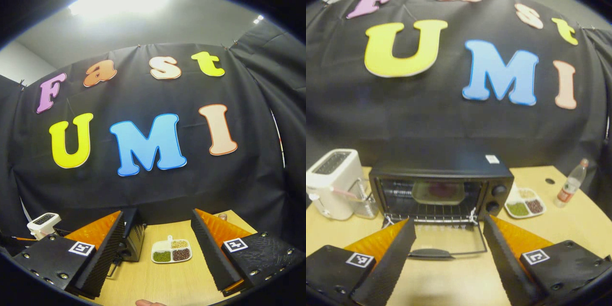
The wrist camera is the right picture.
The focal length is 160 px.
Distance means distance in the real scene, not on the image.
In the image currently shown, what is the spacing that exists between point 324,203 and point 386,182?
216 millimetres

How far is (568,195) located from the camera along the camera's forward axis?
0.436 metres

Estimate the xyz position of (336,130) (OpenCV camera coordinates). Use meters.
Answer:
(-0.535, -0.110, 0.517)

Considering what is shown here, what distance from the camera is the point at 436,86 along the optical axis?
0.533m

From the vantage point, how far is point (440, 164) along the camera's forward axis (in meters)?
0.368

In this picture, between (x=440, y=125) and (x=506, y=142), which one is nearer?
(x=440, y=125)

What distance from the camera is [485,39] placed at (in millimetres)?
473

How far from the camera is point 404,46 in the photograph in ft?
1.436

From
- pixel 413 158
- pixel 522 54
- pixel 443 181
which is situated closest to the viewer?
pixel 443 181

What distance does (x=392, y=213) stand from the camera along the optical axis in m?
0.377

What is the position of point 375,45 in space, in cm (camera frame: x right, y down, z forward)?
(-31.6, -49.1, 39.4)

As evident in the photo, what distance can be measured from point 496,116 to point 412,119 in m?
0.350

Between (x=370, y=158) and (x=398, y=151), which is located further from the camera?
(x=370, y=158)

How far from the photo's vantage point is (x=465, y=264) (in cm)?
27.6

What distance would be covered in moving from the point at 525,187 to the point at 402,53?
2.618 ft

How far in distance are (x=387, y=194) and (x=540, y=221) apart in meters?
0.486

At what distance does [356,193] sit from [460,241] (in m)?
0.362

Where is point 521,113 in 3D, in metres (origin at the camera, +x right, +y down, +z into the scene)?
(0.280, -0.197, 0.631)

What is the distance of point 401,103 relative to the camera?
53.3 cm

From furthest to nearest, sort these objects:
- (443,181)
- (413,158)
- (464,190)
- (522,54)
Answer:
(522,54)
(464,190)
(413,158)
(443,181)

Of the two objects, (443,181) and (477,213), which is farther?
(477,213)

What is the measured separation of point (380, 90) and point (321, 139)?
0.412 meters

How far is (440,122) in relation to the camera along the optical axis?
1.964ft
